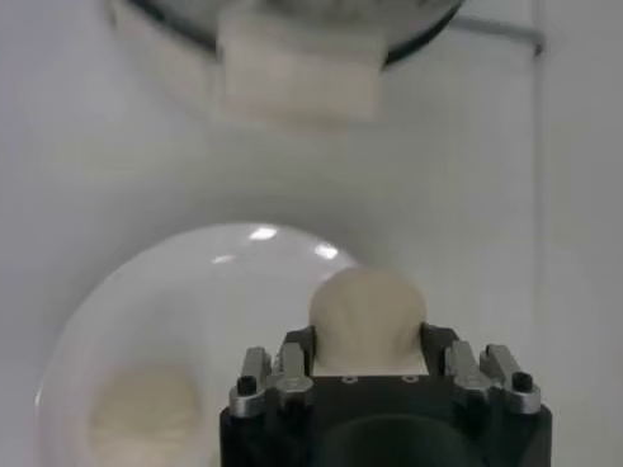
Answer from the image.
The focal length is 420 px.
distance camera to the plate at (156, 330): 35.6 cm
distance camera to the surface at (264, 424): 14.4 cm
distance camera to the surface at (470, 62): 44.3 cm
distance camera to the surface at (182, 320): 36.1 cm
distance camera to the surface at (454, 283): 42.7 cm
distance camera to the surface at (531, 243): 45.0 cm
